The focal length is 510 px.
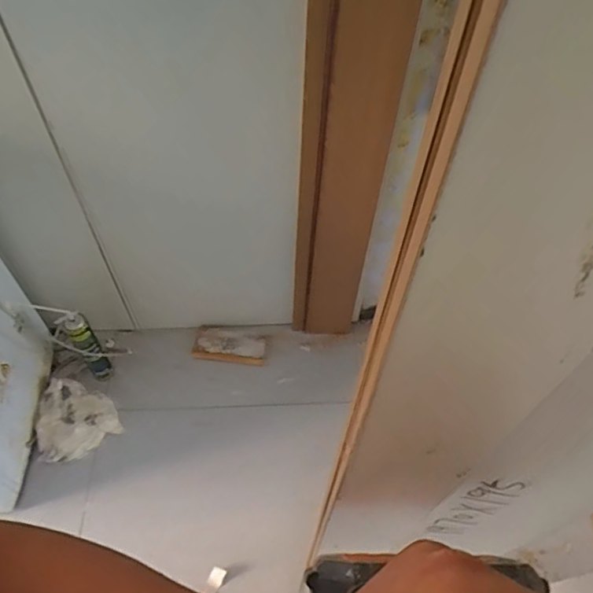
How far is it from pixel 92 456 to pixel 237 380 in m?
0.484

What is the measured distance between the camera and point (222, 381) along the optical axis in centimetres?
167.7

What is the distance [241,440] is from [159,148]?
854mm

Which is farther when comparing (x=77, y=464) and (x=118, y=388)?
(x=118, y=388)

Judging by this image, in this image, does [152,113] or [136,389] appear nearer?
[152,113]

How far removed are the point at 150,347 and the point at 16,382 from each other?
43.5cm

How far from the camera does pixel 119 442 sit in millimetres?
1559

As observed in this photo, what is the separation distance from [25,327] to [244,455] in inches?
28.73

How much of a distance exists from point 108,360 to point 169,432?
1.040 feet

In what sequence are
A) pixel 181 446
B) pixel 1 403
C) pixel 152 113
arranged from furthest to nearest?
pixel 181 446
pixel 1 403
pixel 152 113

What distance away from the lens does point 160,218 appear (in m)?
1.494

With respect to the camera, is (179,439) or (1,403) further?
(179,439)

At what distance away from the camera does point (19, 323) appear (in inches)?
56.68

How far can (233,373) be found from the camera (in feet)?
5.528

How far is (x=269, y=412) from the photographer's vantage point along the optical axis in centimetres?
157.6

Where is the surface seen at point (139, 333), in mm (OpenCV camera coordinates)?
(-553, 132, 1803)

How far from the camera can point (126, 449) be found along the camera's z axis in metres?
1.548

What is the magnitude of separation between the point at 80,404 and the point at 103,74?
110.1 cm

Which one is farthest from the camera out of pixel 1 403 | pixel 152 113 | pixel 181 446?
pixel 181 446

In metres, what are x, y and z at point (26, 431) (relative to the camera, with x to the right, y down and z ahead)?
(-0.769, 0.384, 1.456)

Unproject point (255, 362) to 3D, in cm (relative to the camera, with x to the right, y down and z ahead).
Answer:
(-13.7, 22.1, 169.6)

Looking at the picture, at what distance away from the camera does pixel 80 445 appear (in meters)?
1.523

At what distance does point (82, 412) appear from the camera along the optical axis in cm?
155.6
